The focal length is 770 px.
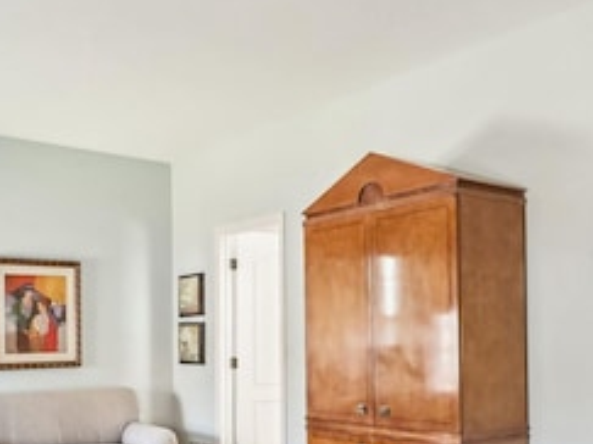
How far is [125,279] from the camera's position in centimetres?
595

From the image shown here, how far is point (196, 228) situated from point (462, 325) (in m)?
3.02

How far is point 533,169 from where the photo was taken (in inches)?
153

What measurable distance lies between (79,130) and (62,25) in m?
1.78

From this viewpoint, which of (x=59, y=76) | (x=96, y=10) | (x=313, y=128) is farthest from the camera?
(x=313, y=128)

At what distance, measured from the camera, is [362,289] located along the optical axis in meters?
3.81

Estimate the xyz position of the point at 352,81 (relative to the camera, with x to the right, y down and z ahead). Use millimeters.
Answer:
(297, -774, 4613)

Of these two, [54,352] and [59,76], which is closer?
[59,76]

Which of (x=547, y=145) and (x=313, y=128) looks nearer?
(x=547, y=145)

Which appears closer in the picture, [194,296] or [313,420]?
[313,420]

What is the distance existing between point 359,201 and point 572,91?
1060 mm

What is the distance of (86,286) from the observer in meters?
5.72

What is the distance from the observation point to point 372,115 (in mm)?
4702

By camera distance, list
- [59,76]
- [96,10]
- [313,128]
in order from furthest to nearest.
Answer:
[313,128] > [59,76] > [96,10]

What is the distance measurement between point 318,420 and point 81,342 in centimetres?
239

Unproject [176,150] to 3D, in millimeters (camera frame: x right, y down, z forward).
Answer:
(-940, -534, 5991)

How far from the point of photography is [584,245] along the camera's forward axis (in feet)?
12.0

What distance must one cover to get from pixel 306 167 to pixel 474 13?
1.63 meters

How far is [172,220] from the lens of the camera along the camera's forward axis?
6.28 m

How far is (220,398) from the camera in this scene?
5592 millimetres

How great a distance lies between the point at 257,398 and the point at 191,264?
1.17 metres

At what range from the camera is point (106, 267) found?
231 inches

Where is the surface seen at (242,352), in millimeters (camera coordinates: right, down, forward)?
(-415, 992, 5701)
